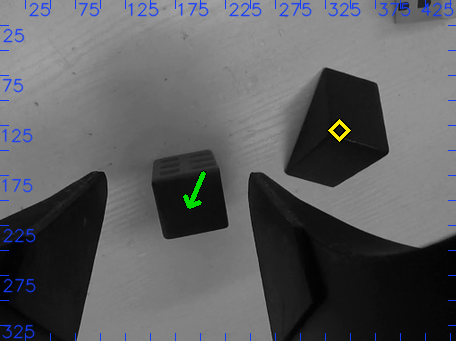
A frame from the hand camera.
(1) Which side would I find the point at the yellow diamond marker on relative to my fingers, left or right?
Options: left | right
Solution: right
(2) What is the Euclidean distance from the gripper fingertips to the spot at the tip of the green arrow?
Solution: 0.9 cm
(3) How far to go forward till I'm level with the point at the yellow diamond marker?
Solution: 2.2 cm
